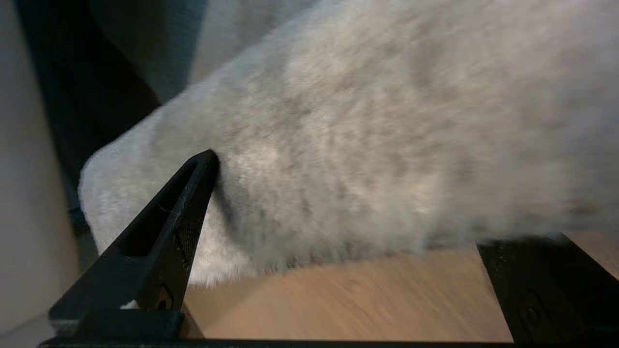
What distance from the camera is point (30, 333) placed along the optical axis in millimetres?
484

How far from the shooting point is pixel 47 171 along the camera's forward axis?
1.168 ft

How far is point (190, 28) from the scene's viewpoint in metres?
0.33

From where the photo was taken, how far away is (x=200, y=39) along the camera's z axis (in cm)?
33.2

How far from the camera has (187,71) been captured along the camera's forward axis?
36.2 centimetres

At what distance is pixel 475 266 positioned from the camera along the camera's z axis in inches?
8.20
